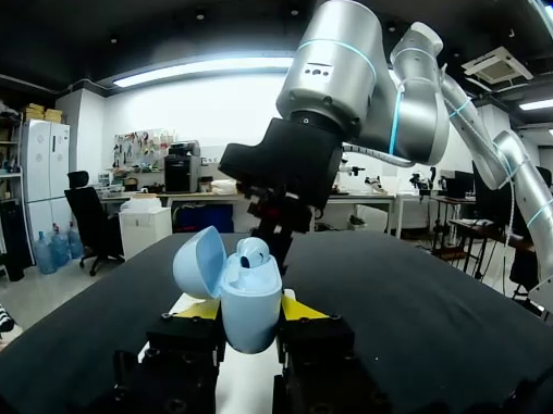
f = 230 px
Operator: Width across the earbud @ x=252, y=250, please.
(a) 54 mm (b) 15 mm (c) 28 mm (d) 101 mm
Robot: b
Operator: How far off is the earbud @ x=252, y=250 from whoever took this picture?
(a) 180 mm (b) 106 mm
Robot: b
